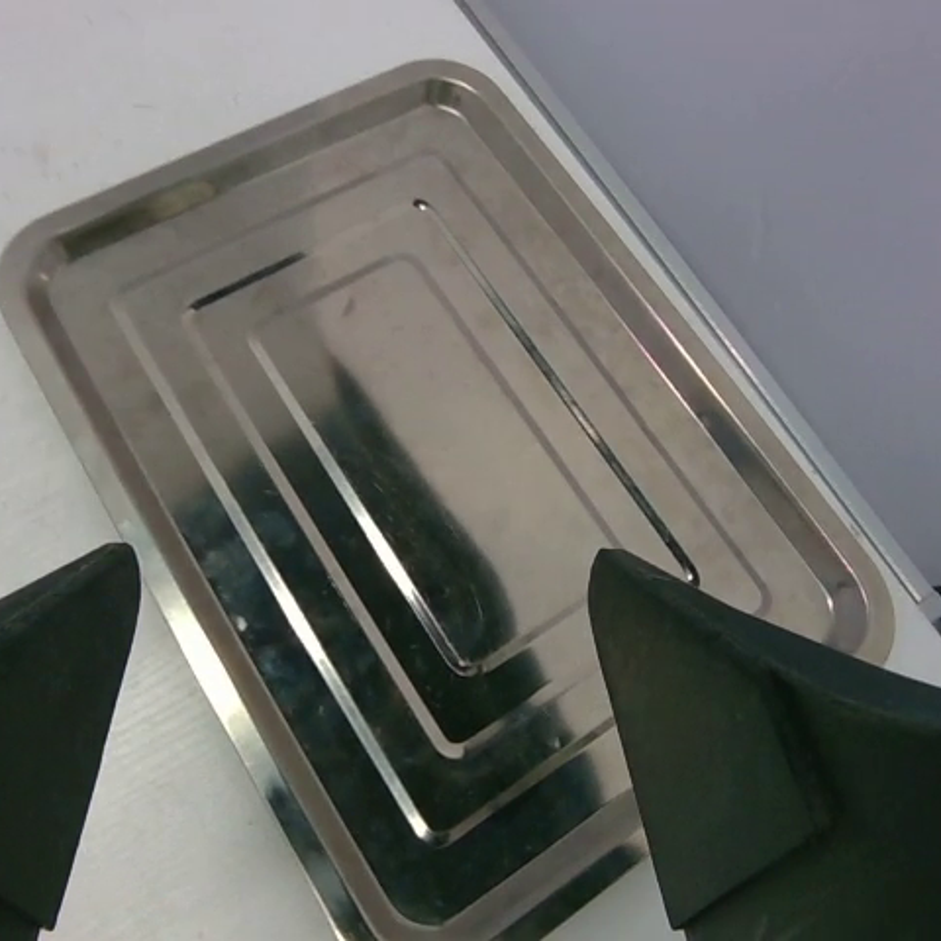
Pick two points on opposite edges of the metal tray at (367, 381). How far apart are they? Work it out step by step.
Physical size ≈ 33.1 cm
Edges: (260, 126), (628, 787)
Size in pixels = √((628 − 260)² + (787 − 126)²) = 757 px
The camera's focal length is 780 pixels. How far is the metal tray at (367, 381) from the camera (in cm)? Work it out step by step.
Distance = focal length × physical size / size in pixels = 780 × 33.1 / 757 = 34.1 cm
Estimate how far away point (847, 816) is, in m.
0.069
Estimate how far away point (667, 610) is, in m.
0.110
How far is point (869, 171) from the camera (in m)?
0.314
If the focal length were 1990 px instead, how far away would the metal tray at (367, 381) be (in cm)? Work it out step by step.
Distance = focal length × physical size / size in pixels = 1990 × 33.1 / 757 = 87.0 cm
